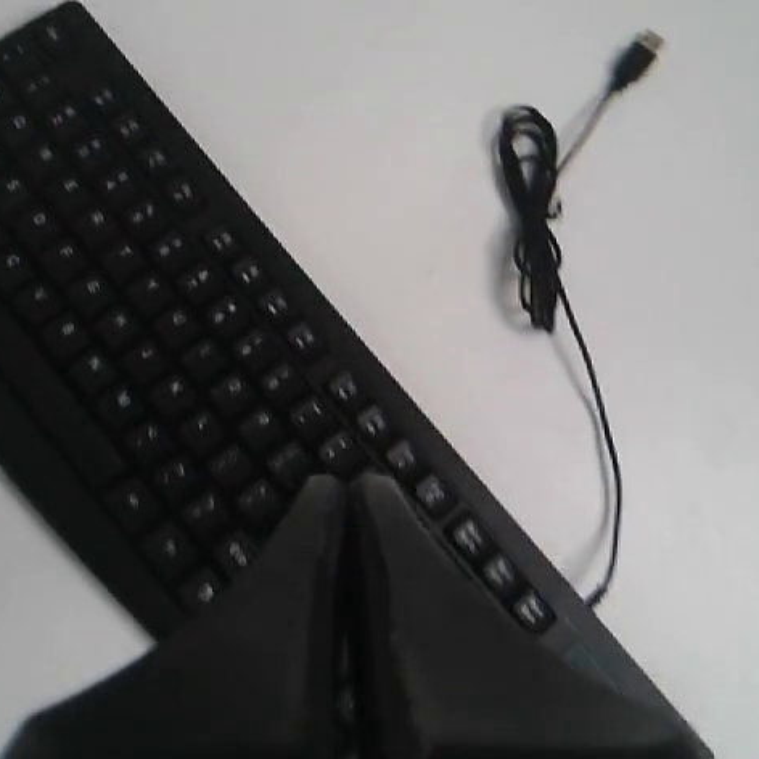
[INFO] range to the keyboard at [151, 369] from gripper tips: 22.8 centimetres
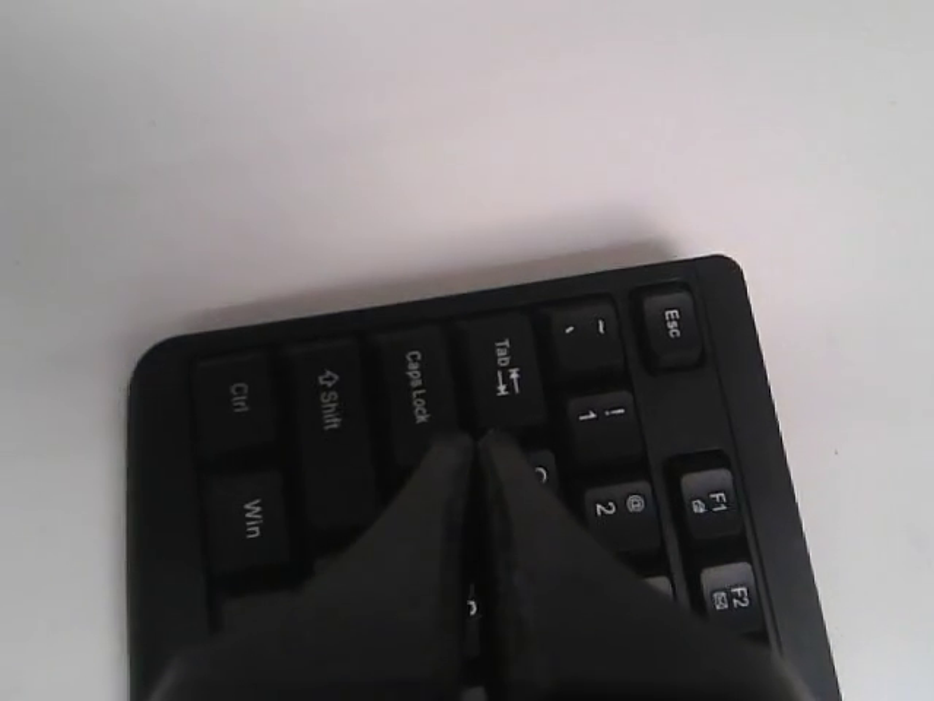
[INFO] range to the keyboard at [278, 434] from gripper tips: 5.5 centimetres
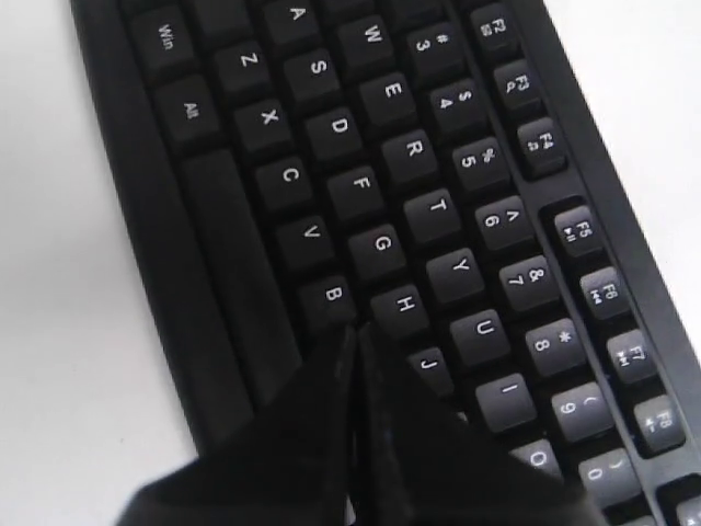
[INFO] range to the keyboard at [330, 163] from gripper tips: 7.3 centimetres
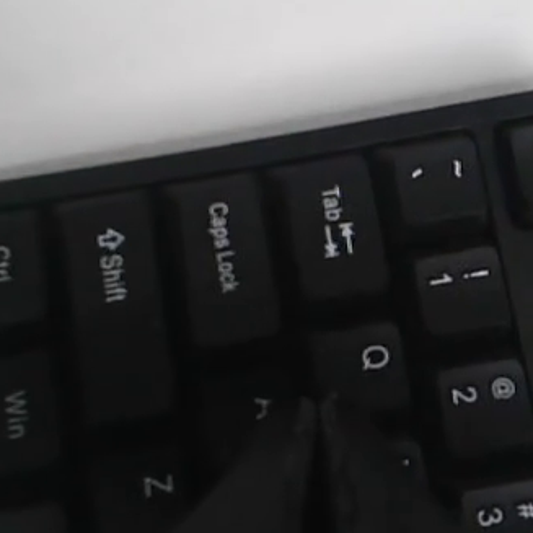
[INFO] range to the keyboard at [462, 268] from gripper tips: 4.6 centimetres
